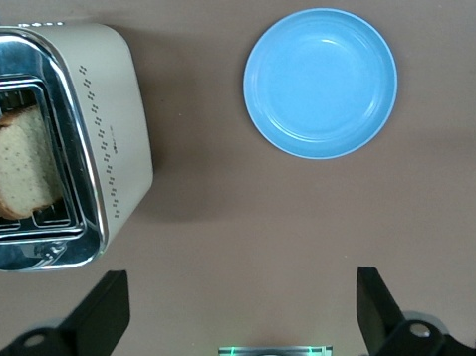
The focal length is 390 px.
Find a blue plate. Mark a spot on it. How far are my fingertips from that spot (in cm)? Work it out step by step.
Where the fingertips would meet: pixel (245, 277), depth ≈ 16.4 cm
Blue plate: pixel (321, 87), depth ≈ 51.3 cm
Ahead = object depth - fingertip depth = 51.3 - 16.4 = 34.9 cm
Right of the fingertips ≈ 7.8 cm
Down from the fingertips ≈ -12.1 cm
Total distance = √(ahead² + right² + down²) = √(34.9² + 7.8² + (-12.1)²) = 37.8 cm
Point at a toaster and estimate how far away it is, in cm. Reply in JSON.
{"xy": [71, 70], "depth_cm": 35.5}
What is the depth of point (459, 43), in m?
0.503
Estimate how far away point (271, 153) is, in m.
0.552
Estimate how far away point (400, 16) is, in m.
0.494
